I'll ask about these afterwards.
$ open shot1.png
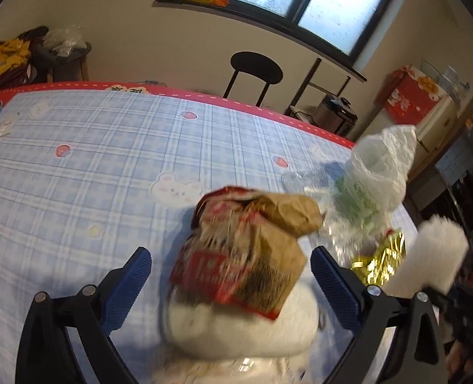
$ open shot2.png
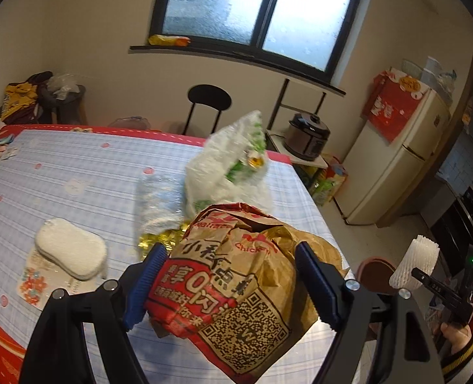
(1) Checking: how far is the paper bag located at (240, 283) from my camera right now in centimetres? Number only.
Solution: 8.2
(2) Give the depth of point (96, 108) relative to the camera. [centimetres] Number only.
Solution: 106.0
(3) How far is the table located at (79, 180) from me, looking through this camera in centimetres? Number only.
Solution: 36.1
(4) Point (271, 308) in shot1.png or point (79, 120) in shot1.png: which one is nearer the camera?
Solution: point (271, 308) in shot1.png
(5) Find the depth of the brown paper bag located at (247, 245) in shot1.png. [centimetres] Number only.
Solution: 13.4
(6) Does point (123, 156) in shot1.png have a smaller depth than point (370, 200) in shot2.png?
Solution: Yes
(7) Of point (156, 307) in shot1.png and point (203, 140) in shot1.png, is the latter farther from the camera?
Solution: Yes
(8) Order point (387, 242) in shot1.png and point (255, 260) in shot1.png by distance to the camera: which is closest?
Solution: point (255, 260) in shot1.png
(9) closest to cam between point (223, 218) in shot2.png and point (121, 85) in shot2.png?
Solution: point (223, 218) in shot2.png
